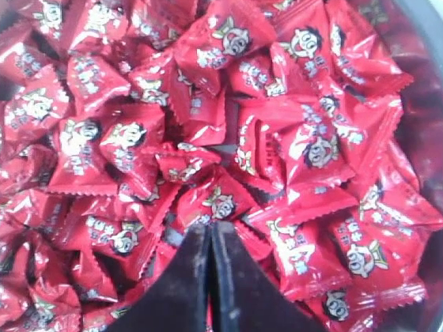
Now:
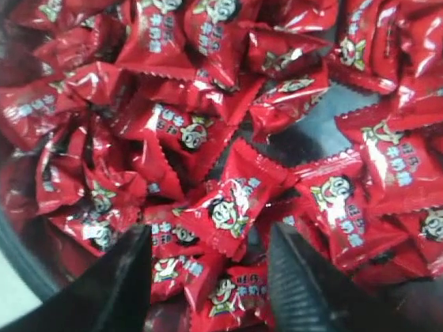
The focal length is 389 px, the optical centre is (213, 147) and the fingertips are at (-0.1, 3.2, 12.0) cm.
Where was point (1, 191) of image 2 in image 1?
out of view
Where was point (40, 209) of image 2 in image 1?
out of view
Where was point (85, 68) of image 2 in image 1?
[21, 196]
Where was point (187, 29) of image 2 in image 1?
[104, 154]
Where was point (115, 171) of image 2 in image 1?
[51, 285]
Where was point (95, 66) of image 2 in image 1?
[28, 193]
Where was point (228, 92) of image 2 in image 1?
[147, 202]
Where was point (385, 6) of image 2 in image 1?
[262, 123]
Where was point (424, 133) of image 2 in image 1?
[313, 225]
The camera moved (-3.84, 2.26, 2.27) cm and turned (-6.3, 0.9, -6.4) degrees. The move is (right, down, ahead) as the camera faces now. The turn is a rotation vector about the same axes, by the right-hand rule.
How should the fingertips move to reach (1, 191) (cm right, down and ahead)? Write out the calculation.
Match in image 1: out of view, so can't triangulate
Depth ≈ 15.4 cm
Right of the camera = (x − centre x) × depth ÷ focal length = (1 − 213) × 15.4 ÷ 389 = -8.4 cm
Down from the camera = (y − centre y) × depth ÷ focal length = (191 − 147) × 15.4 ÷ 389 = 1.7 cm
Offset = (right, down, depth) − fingertips = (-8.4, 1.7, 15.4) − (-0.1, 3.2, 12.0) = (-8.3, -1.5, 3.4) cm
Would closing now pinch that exact spot? no
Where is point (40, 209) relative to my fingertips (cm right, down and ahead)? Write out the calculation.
Match in image 1: out of view, so can't triangulate
Depth ≈ 15.3 cm
Right of the camera = (x − centre x) × depth ÷ focal length = (40 − 213) × 15.3 ÷ 389 = -6.8 cm
Down from the camera = (y − centre y) × depth ÷ focal length = (209 − 147) × 15.3 ÷ 389 = 2.4 cm
Offset = (right, down, depth) − fingertips = (-6.8, 2.4, 15.3) − (-0.1, 3.2, 12.0) = (-6.7, -0.8, 3.3) cm
Would closing now pinch that exact spot? no
